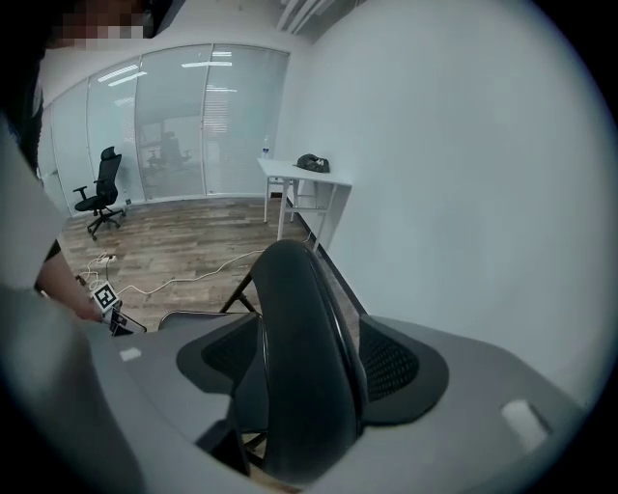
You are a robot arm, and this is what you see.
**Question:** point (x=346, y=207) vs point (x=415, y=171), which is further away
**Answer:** point (x=346, y=207)

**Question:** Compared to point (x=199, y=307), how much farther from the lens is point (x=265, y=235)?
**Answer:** 80.5cm

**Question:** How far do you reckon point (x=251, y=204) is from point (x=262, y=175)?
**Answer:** 57.5cm

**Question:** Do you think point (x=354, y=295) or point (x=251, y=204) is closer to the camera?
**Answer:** point (x=354, y=295)

